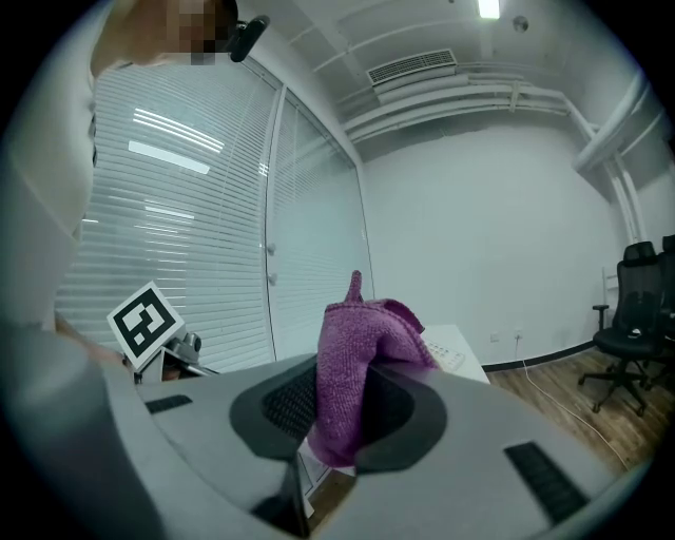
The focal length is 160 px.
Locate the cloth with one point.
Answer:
(354, 358)

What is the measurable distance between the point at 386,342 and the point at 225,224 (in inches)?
21.74

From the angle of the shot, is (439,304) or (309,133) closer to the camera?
(309,133)

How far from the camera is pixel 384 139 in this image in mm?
1657

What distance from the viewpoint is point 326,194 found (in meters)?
1.01

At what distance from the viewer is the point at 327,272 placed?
2.977 ft

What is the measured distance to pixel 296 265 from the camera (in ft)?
2.29

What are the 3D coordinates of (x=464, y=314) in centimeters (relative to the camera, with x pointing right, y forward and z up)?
(114.0, 121.2, -39.8)

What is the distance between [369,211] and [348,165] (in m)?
0.54

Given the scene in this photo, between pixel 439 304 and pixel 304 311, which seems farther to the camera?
pixel 439 304

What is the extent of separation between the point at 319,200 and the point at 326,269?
16.77 inches

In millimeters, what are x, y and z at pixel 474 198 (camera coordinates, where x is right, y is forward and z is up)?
(1284, 1178, 693)

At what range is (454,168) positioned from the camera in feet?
4.16

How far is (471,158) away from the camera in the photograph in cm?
116.9

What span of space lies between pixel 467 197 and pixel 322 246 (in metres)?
1.48

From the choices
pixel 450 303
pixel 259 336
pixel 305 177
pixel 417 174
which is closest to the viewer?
pixel 259 336

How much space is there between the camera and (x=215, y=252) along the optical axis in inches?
15.67

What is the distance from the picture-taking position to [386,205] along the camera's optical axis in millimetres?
1587
